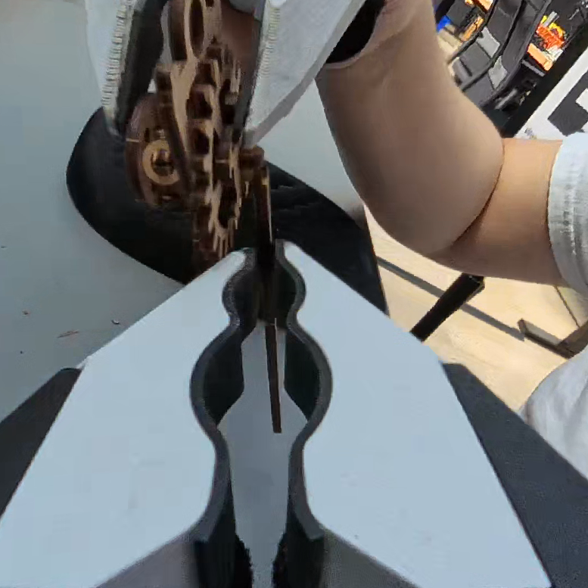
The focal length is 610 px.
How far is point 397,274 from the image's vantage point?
2.253 m

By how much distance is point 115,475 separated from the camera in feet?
0.250

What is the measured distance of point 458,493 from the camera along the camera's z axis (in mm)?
75

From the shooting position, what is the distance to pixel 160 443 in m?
0.081

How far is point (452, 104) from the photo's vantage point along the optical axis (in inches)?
13.96

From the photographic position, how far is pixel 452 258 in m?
0.444

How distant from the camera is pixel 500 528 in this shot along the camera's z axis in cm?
7.1
